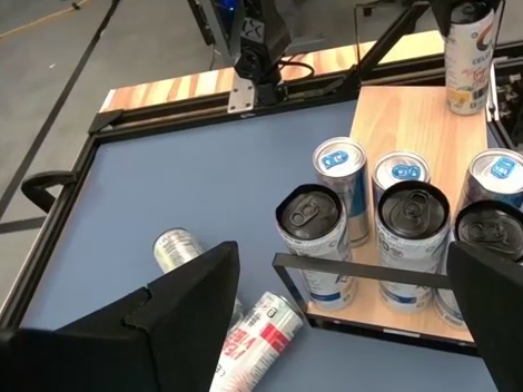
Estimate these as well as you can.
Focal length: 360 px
the black-topped can at (414, 207) distance from fingertips (mm) = 184
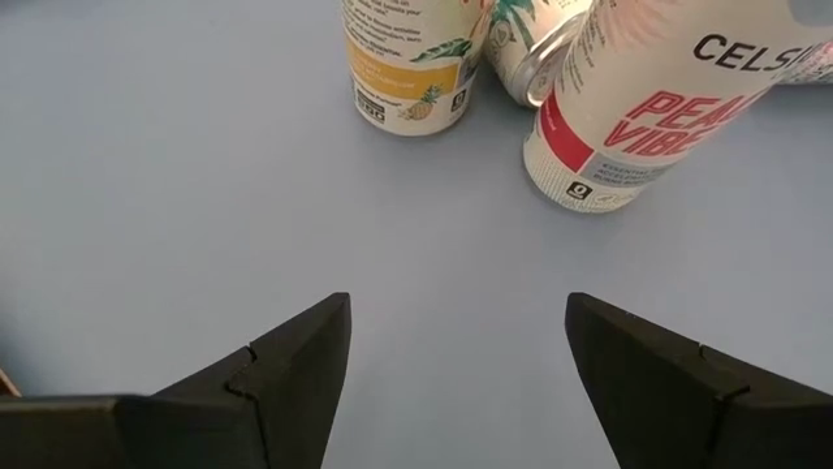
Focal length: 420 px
the silver can at (536, 25) distance from fingertips (mm) = 125
